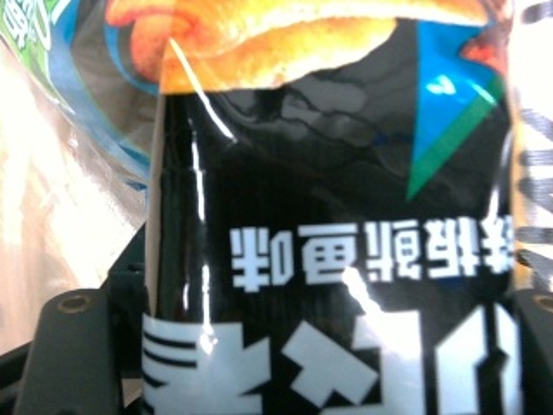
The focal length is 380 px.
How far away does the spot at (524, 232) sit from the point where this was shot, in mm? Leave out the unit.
141

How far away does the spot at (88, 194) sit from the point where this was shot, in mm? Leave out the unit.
138

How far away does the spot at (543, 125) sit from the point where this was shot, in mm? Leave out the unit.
139

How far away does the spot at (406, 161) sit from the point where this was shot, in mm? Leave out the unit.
60

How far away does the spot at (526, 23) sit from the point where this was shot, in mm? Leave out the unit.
141

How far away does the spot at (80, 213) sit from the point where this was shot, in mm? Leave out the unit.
137

